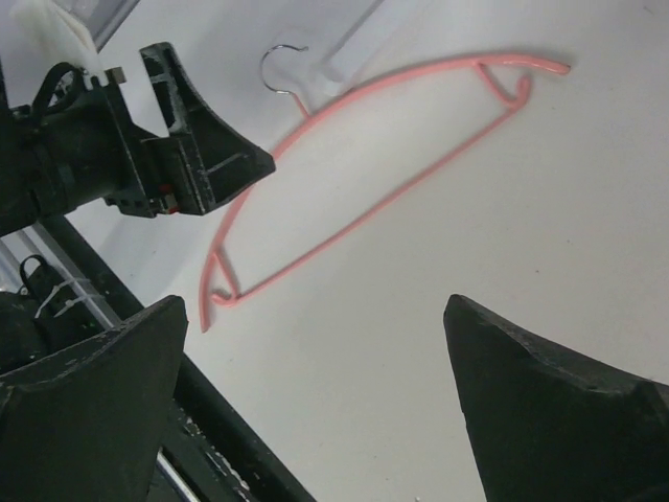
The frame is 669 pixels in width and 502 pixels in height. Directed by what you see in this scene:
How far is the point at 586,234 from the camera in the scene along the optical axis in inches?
15.29

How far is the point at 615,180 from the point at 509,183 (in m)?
0.084

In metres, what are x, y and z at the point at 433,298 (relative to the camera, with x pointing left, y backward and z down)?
(-0.089, -0.411, 0.043)

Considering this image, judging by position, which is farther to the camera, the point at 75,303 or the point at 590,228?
the point at 75,303

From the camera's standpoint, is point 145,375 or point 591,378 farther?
point 145,375

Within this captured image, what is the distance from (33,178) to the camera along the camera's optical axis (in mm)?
235

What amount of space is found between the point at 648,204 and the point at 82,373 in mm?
434

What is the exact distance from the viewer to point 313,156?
1.480ft

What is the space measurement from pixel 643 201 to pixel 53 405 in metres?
0.439

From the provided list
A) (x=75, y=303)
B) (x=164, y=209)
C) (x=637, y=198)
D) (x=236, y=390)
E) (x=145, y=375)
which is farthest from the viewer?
(x=75, y=303)

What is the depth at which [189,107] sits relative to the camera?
0.271 meters

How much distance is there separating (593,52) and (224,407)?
476mm

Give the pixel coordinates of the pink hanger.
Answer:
(366,207)

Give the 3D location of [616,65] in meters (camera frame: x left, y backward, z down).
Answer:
(-0.245, -0.397, -0.162)

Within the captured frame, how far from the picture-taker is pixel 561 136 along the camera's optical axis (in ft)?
1.316

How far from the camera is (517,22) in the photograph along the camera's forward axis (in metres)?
0.419

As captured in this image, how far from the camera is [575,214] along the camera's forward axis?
392 millimetres

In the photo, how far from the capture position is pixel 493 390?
4.28 inches
